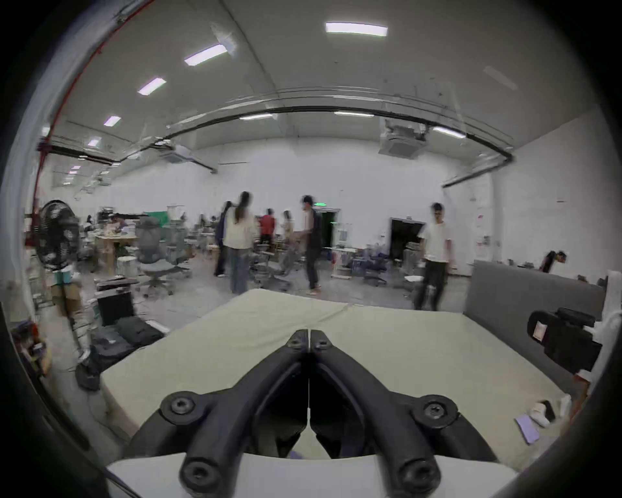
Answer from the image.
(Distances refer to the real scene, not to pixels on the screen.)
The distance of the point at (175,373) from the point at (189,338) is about 26 cm.
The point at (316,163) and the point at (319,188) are 108 cm apart.
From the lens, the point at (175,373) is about 46 cm away.
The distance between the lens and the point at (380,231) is 681 cm.
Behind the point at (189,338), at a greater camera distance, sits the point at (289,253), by 394 cm.
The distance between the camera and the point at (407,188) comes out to 648 cm.
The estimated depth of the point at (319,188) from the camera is 706 cm.
